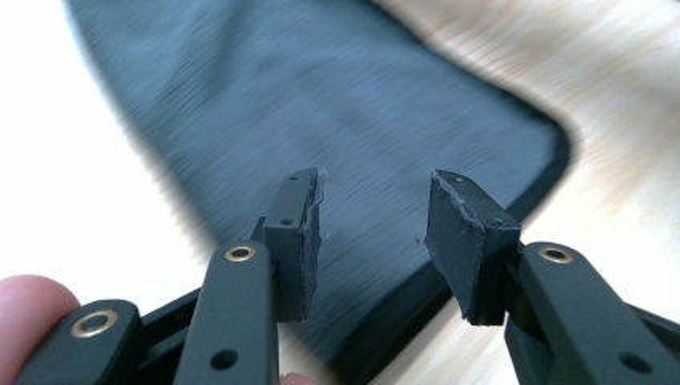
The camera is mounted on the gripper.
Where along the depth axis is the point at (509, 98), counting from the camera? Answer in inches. around 9 inches
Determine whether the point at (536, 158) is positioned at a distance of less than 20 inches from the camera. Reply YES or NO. YES
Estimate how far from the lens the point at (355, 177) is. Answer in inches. around 7 inches
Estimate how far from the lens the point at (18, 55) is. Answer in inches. around 8 inches
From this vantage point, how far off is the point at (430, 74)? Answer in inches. around 9 inches
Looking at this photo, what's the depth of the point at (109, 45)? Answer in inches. around 9 inches
